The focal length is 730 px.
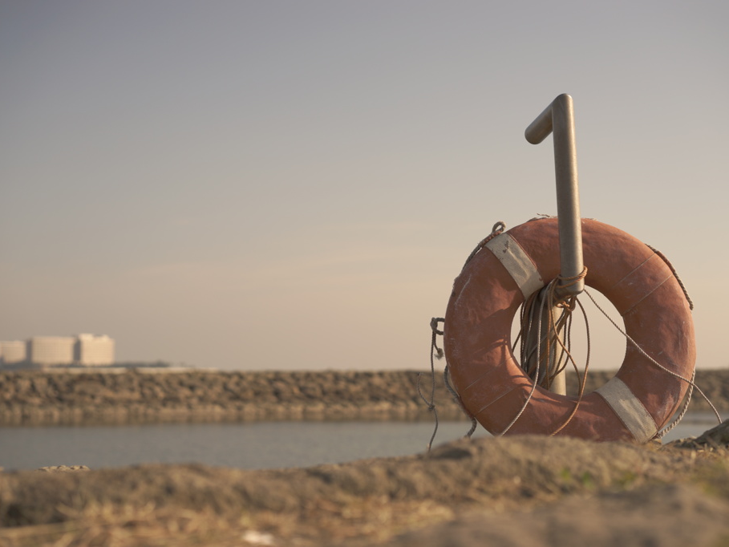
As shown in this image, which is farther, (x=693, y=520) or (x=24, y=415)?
(x=24, y=415)

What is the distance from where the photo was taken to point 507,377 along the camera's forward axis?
3585mm

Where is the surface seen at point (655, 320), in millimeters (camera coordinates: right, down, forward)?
(1496, 241, 3723)

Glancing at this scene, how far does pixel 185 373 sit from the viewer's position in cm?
1607

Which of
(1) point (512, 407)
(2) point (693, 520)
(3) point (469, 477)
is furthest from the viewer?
(1) point (512, 407)

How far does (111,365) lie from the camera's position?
33833mm

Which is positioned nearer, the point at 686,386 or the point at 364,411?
the point at 686,386

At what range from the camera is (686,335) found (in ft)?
12.2

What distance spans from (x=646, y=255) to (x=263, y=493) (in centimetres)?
273

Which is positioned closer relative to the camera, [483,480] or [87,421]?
[483,480]

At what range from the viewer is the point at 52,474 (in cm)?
199

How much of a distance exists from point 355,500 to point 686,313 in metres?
2.56

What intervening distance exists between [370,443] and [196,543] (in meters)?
9.11

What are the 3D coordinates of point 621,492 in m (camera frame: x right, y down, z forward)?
(0.57, 0.48, 1.60)

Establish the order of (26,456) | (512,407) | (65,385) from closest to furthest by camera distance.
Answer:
(512,407), (26,456), (65,385)

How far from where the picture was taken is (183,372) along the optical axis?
1624 centimetres

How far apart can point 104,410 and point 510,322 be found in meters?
12.4

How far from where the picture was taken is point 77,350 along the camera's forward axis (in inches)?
2517

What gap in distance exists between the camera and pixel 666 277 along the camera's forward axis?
12.5ft

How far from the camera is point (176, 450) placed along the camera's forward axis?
9.85 meters

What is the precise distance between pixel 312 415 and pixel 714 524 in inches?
549

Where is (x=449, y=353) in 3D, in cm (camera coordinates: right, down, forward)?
(43, 41, 372)

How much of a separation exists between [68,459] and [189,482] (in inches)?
317
